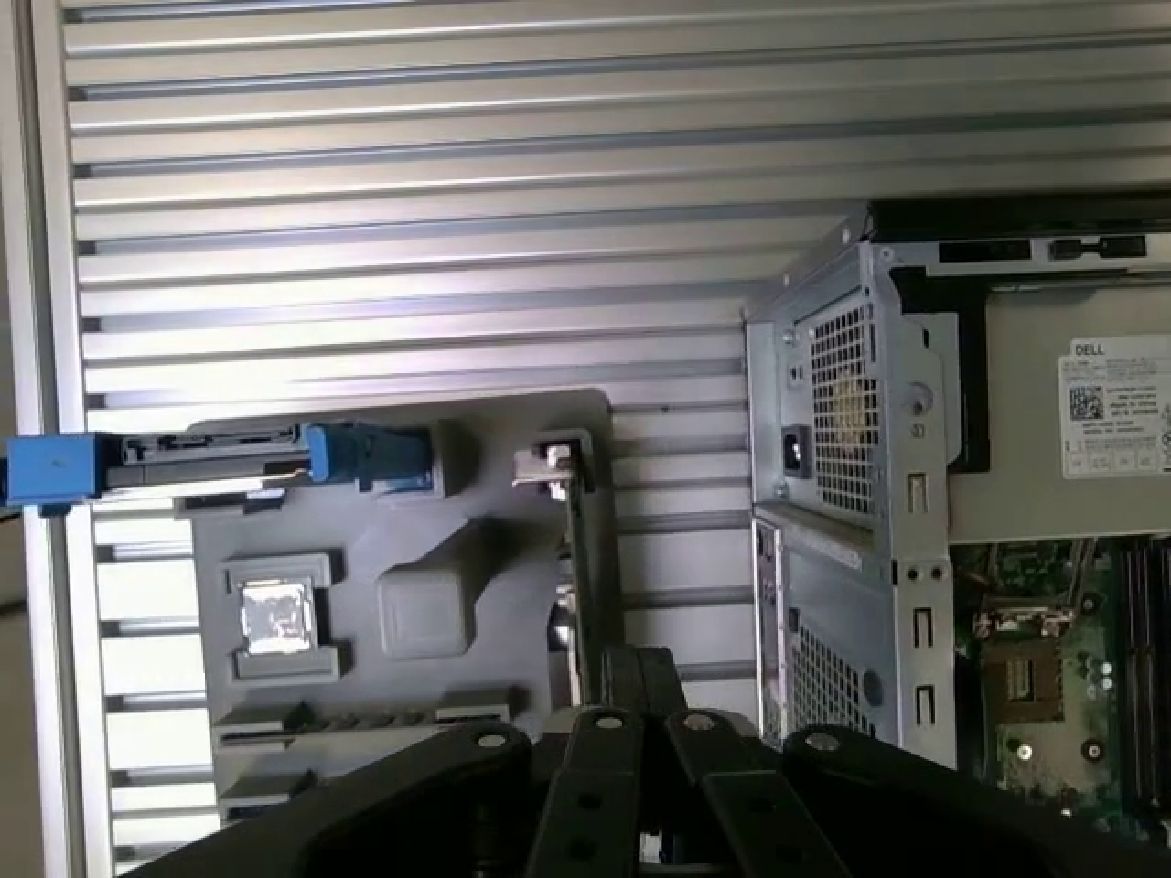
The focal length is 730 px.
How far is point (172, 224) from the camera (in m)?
0.370
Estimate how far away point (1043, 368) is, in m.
0.216
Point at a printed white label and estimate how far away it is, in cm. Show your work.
Pixel: (1111, 379)
Edges: (1115, 337), (1115, 476)
Span in the image = 476 - 337 = 139 px
Physical span: about 4.2 cm
Depth = focal length * physical span / span in the image = 730 * 4.2 / 139 = 22.1 cm
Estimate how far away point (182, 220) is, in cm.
37.0
